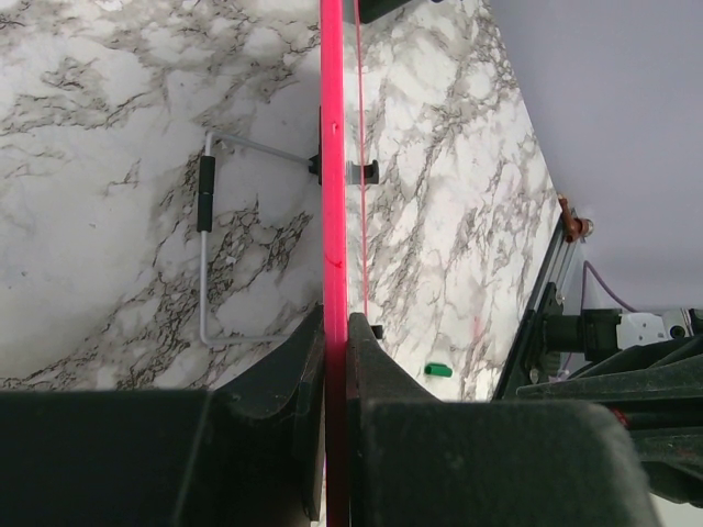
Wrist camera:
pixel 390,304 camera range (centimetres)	45.2
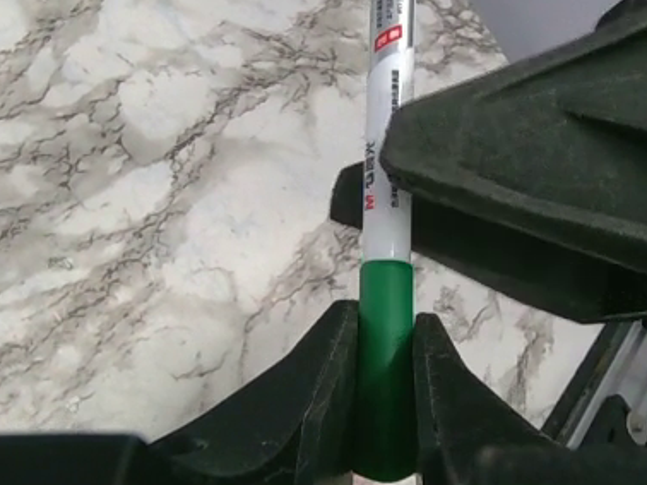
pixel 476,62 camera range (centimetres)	63.6
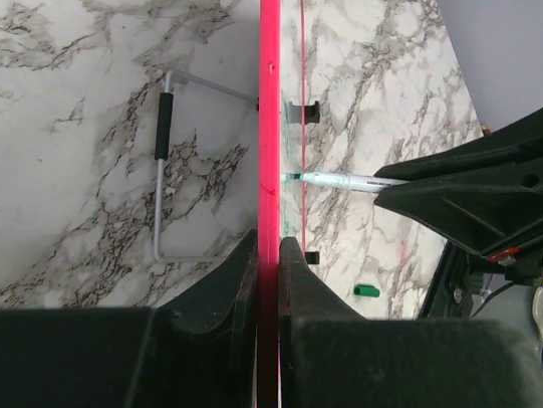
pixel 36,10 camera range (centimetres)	25.9
